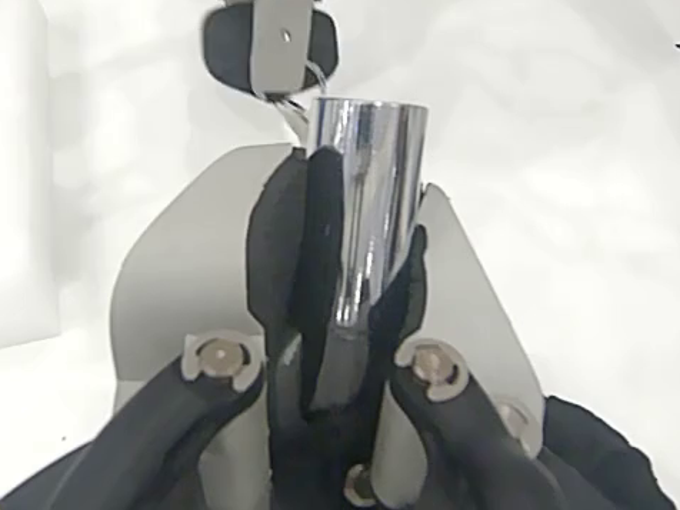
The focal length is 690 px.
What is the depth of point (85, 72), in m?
0.441
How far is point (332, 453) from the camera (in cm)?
10.9
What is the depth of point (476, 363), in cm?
9.5
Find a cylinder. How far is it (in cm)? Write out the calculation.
Position in the image: (365, 150)
Edge pixels: (336, 405), (371, 102)
Apparent span = sqrt((371 - 336)^2 + (405 - 102)^2) = 305 px
Actual span ≈ 4.8 cm
Distance from the camera = focal length * actual span / apparent span = 690 * 4.8 / 305 = 10.9 cm
